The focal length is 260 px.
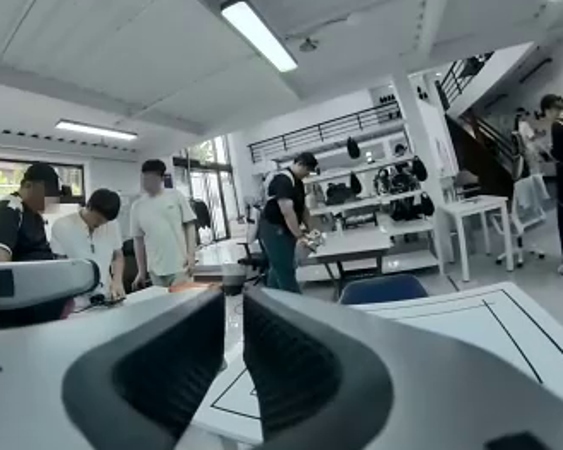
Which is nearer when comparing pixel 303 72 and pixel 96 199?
pixel 96 199

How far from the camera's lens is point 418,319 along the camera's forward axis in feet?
2.39

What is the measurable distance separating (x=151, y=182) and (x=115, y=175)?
10.806ft

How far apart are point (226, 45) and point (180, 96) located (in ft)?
3.80

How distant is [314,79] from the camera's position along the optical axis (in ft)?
10.97

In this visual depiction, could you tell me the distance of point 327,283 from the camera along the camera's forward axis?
354.0cm

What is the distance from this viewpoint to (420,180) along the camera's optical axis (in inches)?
109.78

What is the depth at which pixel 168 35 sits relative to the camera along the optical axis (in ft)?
5.68

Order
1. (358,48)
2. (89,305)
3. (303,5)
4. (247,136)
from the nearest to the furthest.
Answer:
1. (89,305)
2. (303,5)
3. (358,48)
4. (247,136)

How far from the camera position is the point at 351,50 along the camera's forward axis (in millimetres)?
2711

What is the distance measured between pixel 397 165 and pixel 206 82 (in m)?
2.71

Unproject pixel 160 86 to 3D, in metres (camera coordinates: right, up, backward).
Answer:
(-1.456, 1.643, -2.581)

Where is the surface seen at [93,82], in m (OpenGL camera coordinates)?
(-2.083, 1.505, -2.098)

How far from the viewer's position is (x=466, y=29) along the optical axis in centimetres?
242.8

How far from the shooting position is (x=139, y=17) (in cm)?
142.7

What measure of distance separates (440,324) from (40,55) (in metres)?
3.20

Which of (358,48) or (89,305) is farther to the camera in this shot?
(358,48)

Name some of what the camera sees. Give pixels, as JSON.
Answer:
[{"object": "tabletop", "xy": [495, 339]}]
